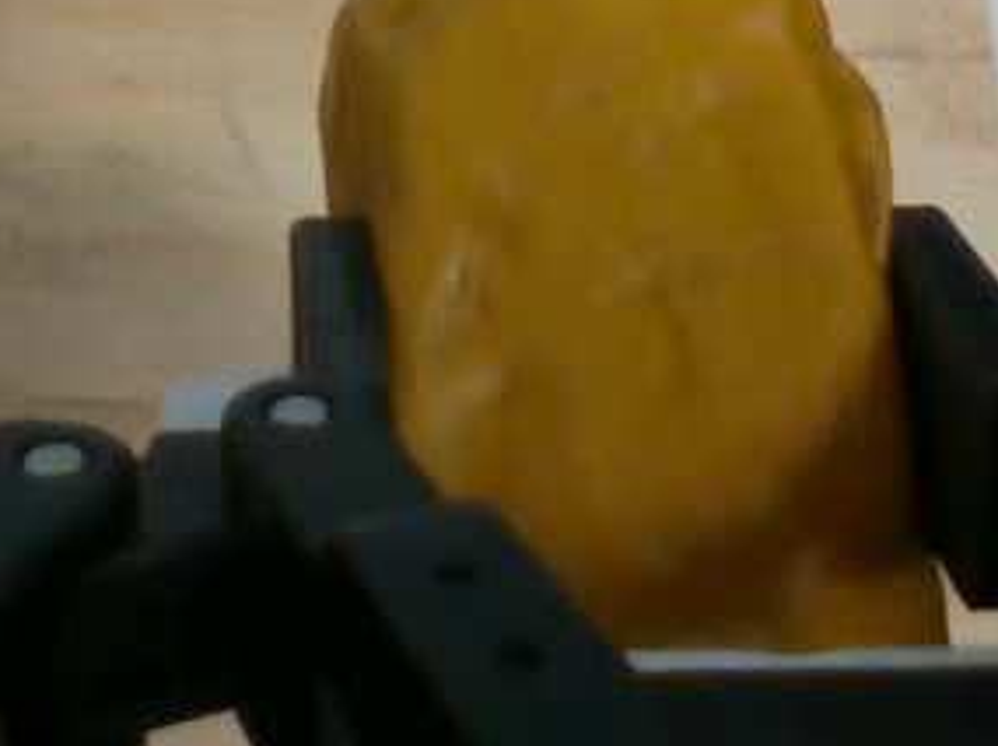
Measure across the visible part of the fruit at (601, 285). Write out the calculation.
Real size ≈ 4.4 cm
Endpoints: (390, 311), (890, 251)
Size in the image = √((890 - 390)² + (311 - 251)²) = 504 px
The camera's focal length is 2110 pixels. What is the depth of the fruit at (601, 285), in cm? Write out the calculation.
Depth = focal length × real size / size in the image = 2110 × 4.4 / 504 = 18.4 cm
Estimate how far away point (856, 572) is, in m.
0.17
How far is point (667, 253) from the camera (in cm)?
17.7
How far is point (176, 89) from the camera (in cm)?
33.5
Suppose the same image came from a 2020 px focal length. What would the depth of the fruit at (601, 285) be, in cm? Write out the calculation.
Depth = focal length × real size / size in the image = 2020 × 4.4 / 504 = 17.6 cm
